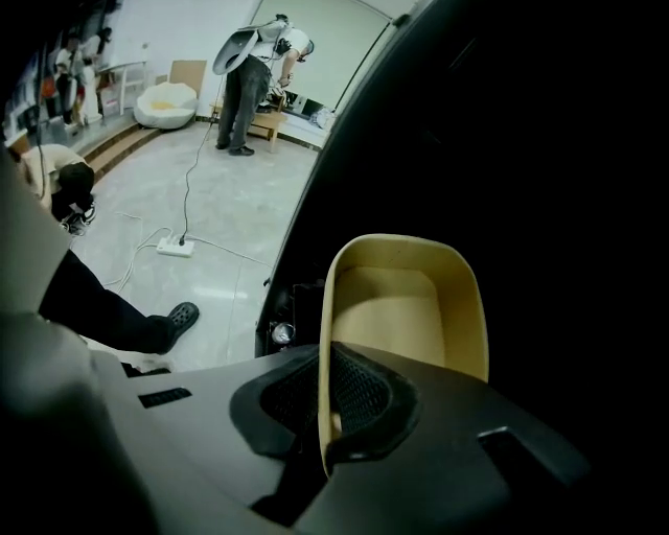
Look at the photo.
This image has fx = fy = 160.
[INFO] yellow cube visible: False.
[INFO] depth to the container at <405, 304>: 142 mm.
[INFO] est. distance pixel <316, 173> to pixel <468, 286>: 177 mm.
[INFO] direct distance pixel <194, 336>–pixel <319, 373>: 833 mm.
